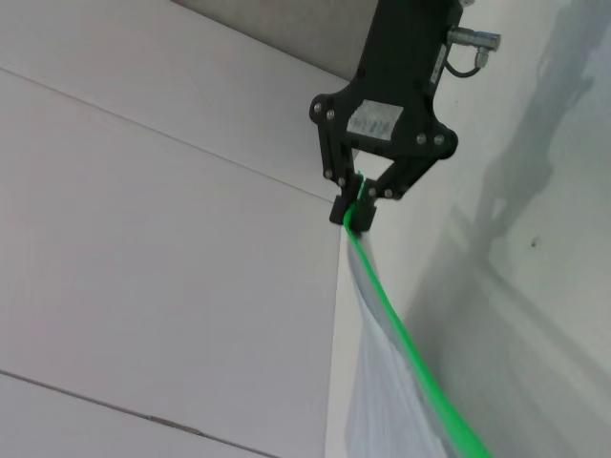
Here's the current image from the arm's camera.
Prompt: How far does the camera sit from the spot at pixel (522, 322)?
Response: It's 316 millimetres away.

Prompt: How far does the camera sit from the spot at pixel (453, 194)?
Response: It's 463 millimetres away.

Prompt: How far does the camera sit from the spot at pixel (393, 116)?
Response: It's 311 millimetres away.

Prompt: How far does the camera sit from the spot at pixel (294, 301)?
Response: It's 658 millimetres away.

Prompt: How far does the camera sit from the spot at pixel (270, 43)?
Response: It's 953 millimetres away.

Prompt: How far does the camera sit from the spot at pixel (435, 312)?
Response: It's 420 millimetres away.

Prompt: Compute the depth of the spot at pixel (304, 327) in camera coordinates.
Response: It's 642 millimetres away.

